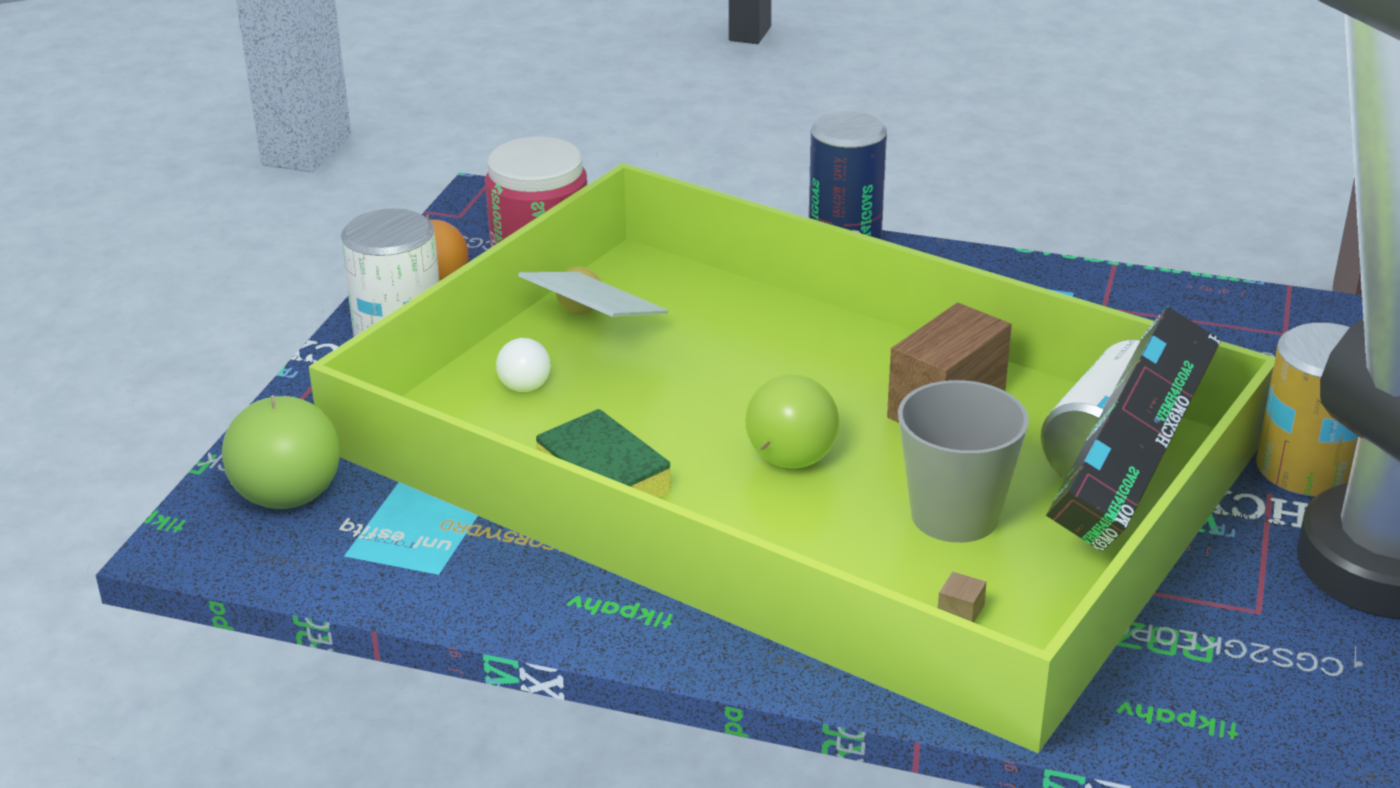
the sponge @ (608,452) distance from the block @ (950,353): 0.27 m
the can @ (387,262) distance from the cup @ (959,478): 0.49 m
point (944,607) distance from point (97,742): 1.50 m
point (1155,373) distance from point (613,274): 0.53 m
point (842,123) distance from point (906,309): 0.18 m
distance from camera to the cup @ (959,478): 1.30 m
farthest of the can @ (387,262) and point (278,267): Point (278,267)
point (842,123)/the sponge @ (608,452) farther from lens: Point (842,123)
